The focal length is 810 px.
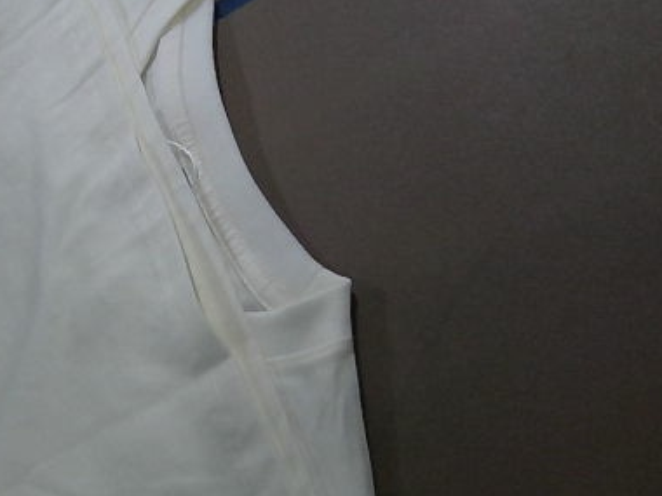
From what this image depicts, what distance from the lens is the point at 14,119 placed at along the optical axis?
40.0 cm

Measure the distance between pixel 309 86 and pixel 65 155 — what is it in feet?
0.414

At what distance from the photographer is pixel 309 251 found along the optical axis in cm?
32.7

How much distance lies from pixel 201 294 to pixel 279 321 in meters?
0.038

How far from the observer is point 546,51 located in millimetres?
318

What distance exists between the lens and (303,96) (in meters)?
0.347

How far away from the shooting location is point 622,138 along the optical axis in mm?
300

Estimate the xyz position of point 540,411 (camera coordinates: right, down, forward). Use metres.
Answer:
(0.072, 0.057, 0.284)

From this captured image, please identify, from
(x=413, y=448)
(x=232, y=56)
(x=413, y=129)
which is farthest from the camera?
(x=232, y=56)

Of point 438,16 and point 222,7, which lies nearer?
point 438,16

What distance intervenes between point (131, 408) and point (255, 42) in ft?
0.559

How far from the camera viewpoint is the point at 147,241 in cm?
35.3

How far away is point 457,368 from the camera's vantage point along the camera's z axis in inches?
11.69

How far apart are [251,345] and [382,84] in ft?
0.392

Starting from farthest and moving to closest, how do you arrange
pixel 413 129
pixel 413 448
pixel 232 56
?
pixel 232 56 > pixel 413 129 > pixel 413 448

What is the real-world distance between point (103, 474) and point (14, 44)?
0.754 ft

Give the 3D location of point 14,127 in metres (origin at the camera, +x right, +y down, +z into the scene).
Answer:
(-0.160, -0.061, 0.398)

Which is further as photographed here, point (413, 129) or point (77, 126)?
point (77, 126)

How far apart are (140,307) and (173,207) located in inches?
1.82

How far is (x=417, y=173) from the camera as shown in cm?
32.0

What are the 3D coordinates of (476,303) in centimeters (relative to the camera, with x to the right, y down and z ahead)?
(5.3, 2.1, 30.0)

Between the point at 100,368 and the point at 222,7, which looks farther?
the point at 222,7

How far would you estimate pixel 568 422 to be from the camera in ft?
0.919
